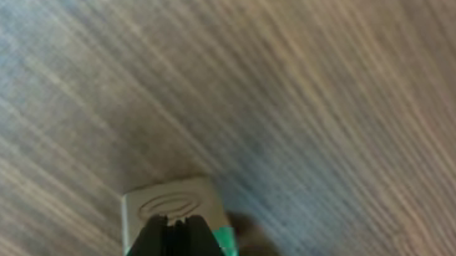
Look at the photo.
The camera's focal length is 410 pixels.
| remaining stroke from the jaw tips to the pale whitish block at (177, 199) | 3.0 centimeters |
